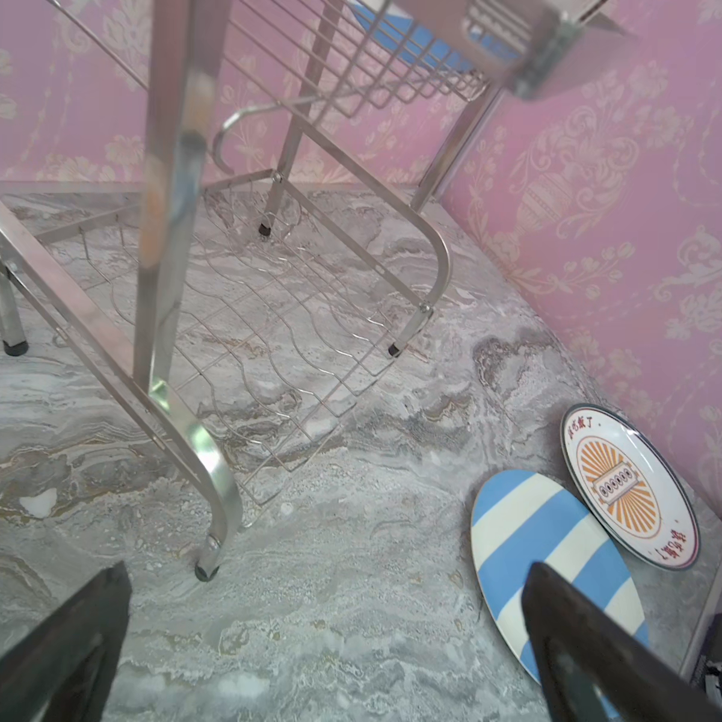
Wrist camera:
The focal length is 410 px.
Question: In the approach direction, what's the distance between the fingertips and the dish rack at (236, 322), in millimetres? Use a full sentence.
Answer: Along the tool axis, the dish rack at (236, 322) sits beyond the tool tip by 344 millimetres.

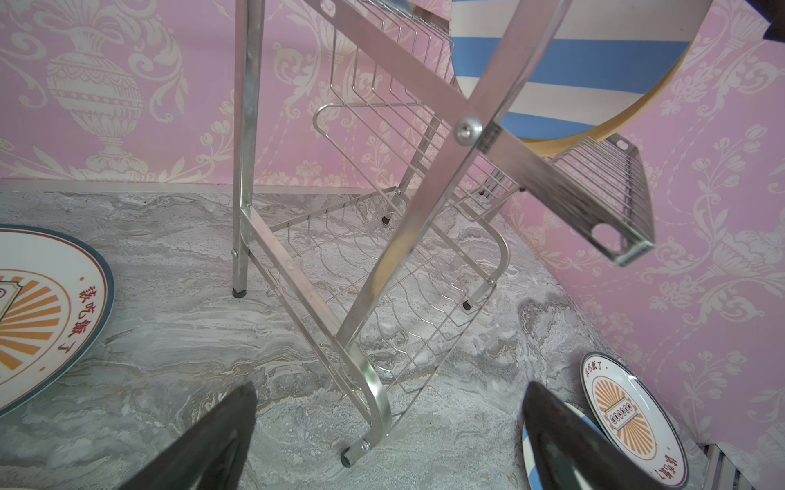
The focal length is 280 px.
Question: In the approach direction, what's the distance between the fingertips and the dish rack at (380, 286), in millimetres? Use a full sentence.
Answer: Along the tool axis, the dish rack at (380, 286) sits beyond the tool tip by 75 millimetres.

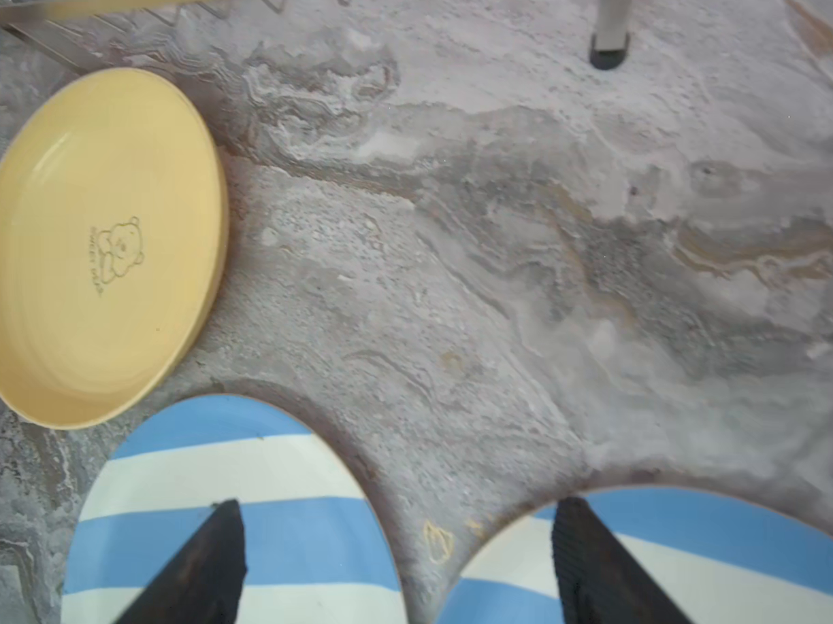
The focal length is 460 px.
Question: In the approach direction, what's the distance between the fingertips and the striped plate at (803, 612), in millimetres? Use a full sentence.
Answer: Along the tool axis, the striped plate at (803, 612) sits beyond the tool tip by 32 millimetres.

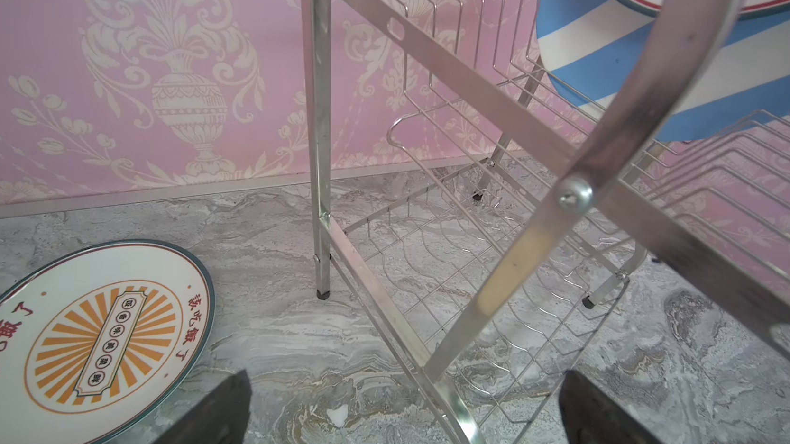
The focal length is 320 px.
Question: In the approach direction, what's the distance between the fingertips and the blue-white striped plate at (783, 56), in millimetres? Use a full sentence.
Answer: Along the tool axis, the blue-white striped plate at (783, 56) sits beyond the tool tip by 130 millimetres.

